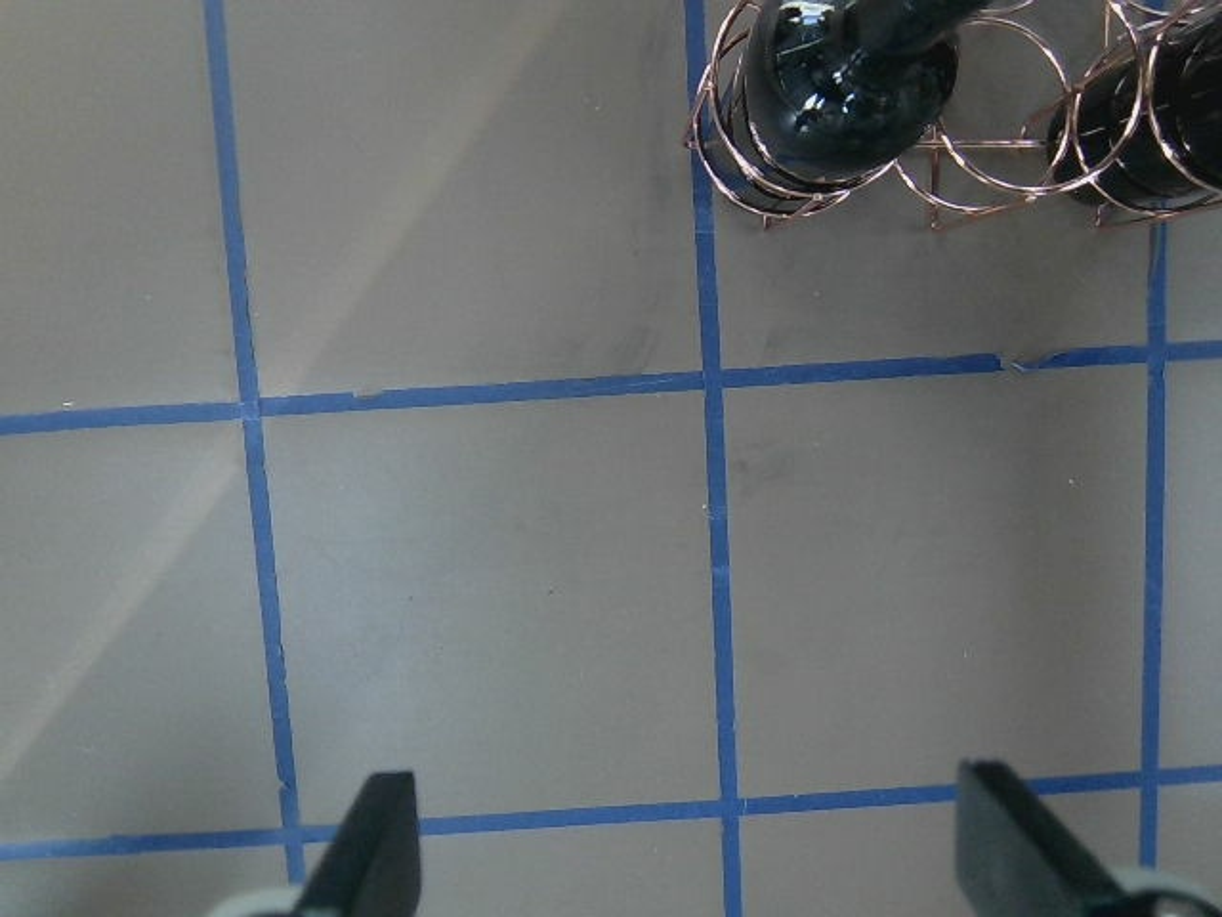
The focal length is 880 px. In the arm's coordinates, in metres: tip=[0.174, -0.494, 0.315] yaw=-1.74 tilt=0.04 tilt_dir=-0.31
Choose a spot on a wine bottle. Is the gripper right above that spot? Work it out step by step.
Wine bottle: at (846, 77)
Where the gripper would land: (637, 533)
Offset right in the picture ≈ 0.064 m
Offset up in the picture ≈ 0.172 m
Picture right, in the arm's axes = (cos(yaw), sin(yaw)) = (cos(-1.74), sin(-1.74)) = (-0.168, -0.986)
Picture up, in the arm's axes = (-sin(yaw), cos(yaw)) = (0.986, -0.168)
Move = offset right * picture right + offset up * picture up = 0.064 * (-0.168, -0.986) + 0.172 * (0.986, -0.168) = (0.159, -0.092) m
New position = tip + move = (0.174, -0.494) + (0.159, -0.092) = (0.333, -0.586) m
Length of the move = sqrt(0.159^2 + (-0.092)^2) = 0.184 m
Lined up (within 0.02 m)? 0.184 >= 0.02, so no
